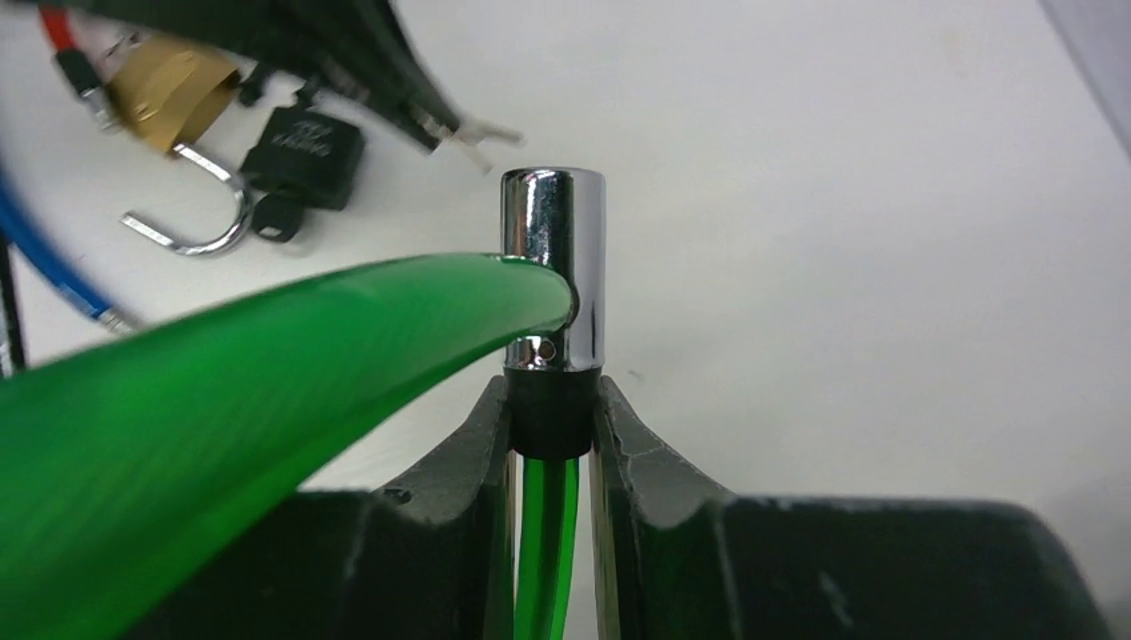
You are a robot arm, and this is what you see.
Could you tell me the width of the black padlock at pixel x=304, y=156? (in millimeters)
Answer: 54 mm
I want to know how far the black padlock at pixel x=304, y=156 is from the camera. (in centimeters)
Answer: Approximately 31.3 cm.
